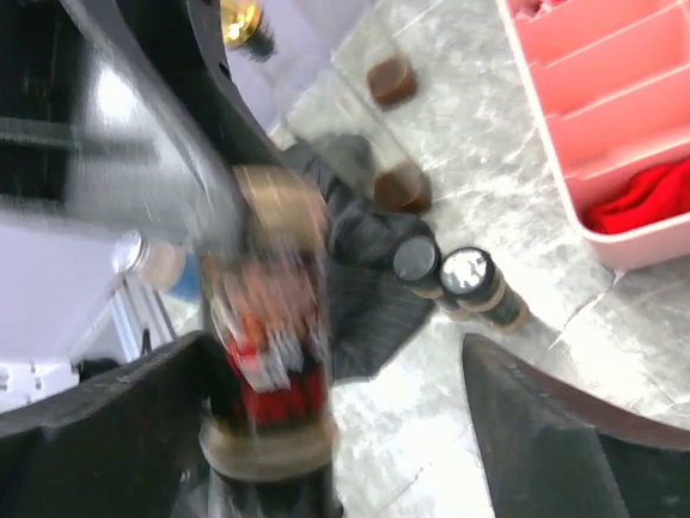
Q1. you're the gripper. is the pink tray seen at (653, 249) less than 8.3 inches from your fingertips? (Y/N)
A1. N

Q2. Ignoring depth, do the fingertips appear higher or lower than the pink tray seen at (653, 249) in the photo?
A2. lower

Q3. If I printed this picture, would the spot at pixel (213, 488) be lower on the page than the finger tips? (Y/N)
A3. Y

